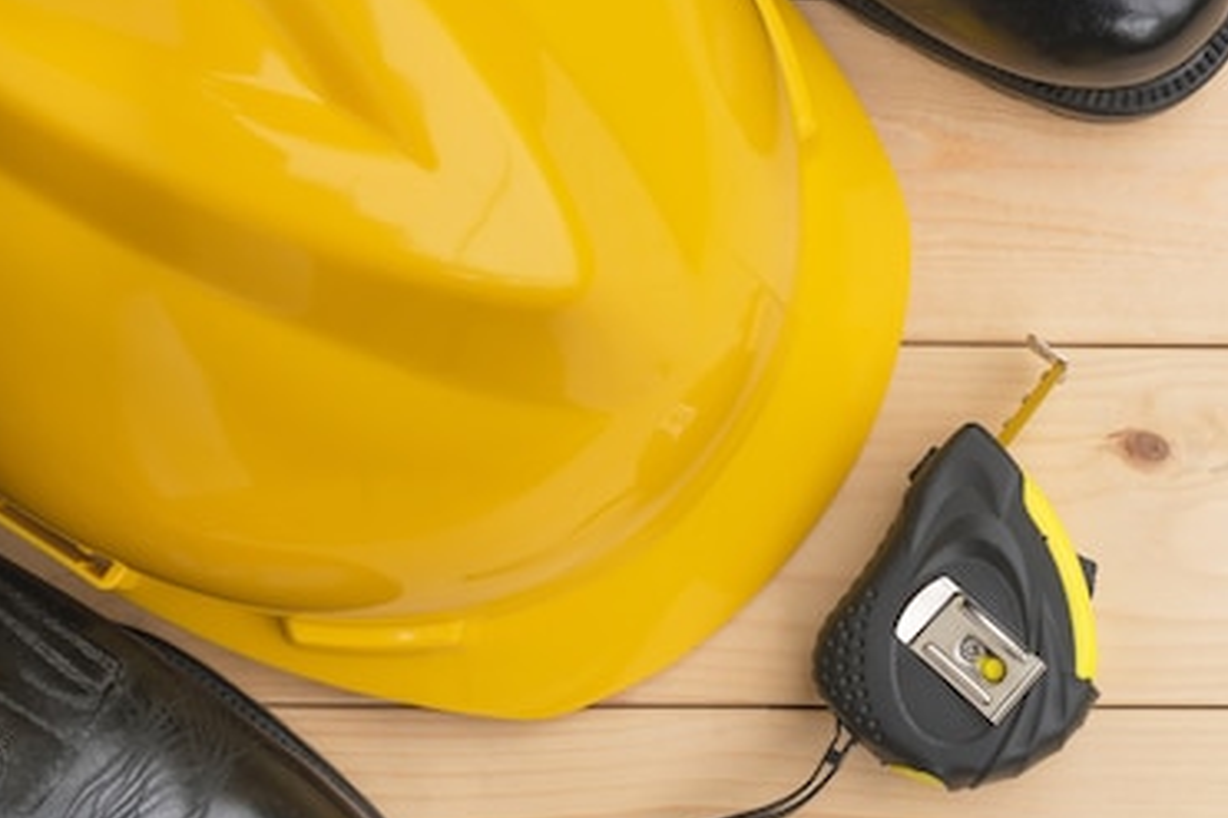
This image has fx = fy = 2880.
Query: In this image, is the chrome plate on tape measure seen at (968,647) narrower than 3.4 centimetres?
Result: Yes
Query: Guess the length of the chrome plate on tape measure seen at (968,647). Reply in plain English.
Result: Measured end to end, the chrome plate on tape measure seen at (968,647) is approximately 3.3 centimetres.
